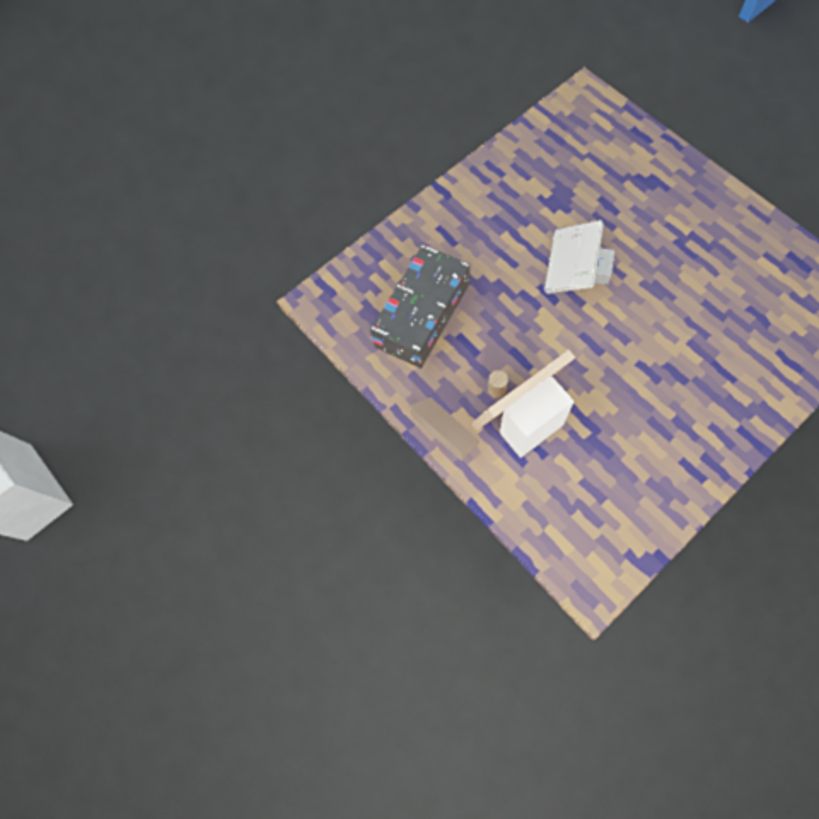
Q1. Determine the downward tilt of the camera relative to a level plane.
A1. 69°.

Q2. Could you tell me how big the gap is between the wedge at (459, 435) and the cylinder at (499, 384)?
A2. 81 mm.

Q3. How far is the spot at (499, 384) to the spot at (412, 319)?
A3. 203 mm.

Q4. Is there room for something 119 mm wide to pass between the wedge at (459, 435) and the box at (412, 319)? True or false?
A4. False.

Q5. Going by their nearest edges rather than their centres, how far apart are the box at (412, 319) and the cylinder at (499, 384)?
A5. 133 mm.

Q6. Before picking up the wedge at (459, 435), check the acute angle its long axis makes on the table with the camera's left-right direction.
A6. 45°.

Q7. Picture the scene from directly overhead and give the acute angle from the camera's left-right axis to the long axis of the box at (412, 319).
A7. 62°.

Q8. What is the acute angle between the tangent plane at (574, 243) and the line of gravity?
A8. 59°.

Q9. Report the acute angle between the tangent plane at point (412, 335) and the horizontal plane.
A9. 0°.

